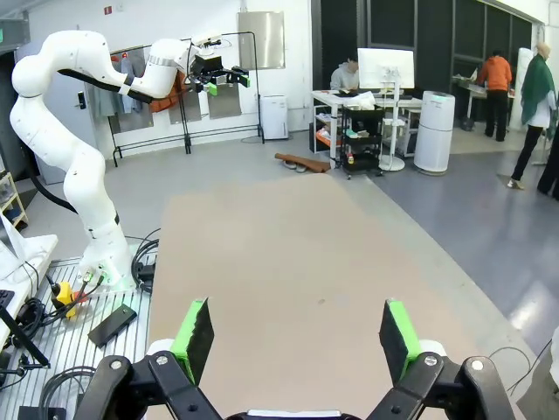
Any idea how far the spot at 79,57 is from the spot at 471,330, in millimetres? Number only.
2044
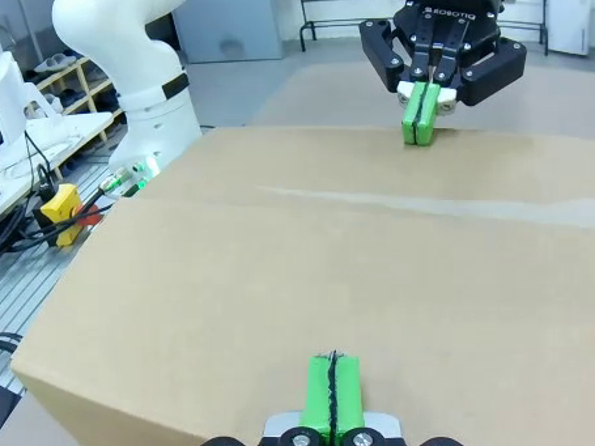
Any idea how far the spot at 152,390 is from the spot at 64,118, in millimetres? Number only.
1082
